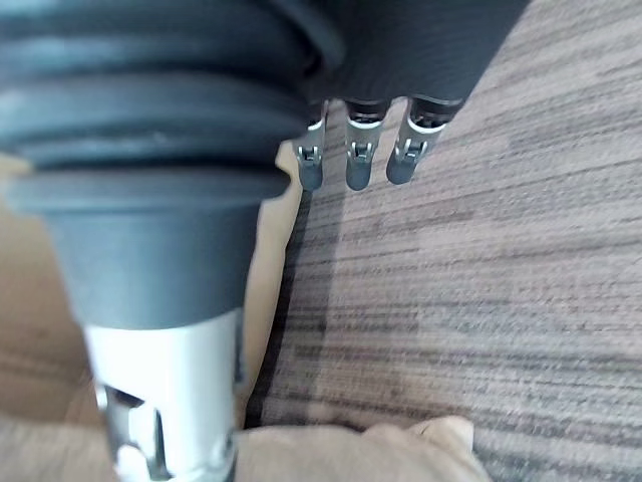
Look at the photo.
Query: how far away is pixel column 156, row 263 from the camera in this shot
(in cm)
Result: Around 5.2 cm
Query: What's the depth to pixel column 140, row 83? (in cm)
Result: Around 4.1 cm
Query: how far away is pixel column 363, row 68 from the camera in this shot
(in cm)
Result: Around 6.3 cm
Query: Of pixel column 31, row 425 and pixel column 212, row 421, which sits deeper in the scene?
Result: Pixel column 31, row 425
Query: Depth reading at pixel column 173, row 444? (in cm)
Result: Around 6.4 cm
Query: the depth at pixel column 102, row 376? (in cm)
Result: Around 6.4 cm
